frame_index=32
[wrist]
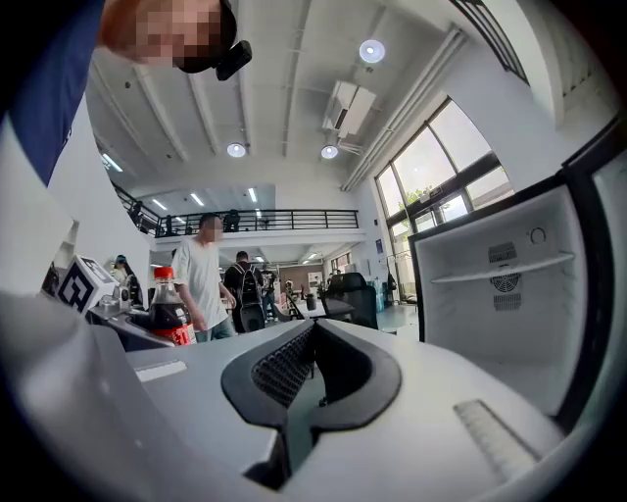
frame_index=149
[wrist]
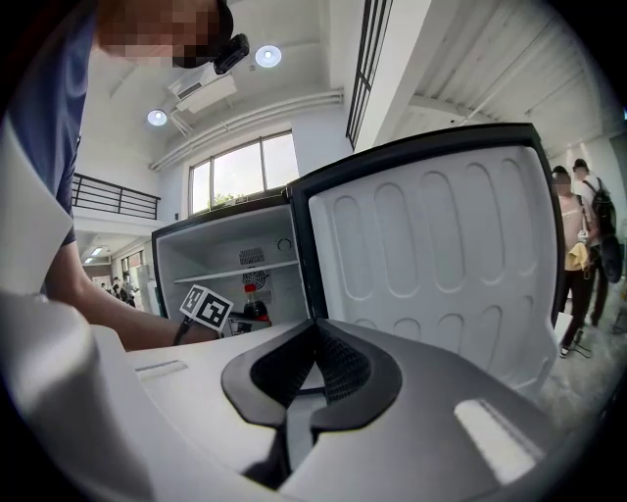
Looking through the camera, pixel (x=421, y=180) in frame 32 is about 3.19 m away.
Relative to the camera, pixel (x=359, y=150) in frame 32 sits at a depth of 4.48 m.
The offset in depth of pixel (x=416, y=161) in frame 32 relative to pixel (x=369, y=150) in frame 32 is -0.78 m.
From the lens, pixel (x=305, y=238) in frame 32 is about 5.15 m away.
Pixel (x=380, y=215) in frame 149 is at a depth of 0.18 m.
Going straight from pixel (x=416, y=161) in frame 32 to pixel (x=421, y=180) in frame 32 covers 0.59 m.
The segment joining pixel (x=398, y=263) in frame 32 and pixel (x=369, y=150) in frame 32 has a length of 3.61 m.
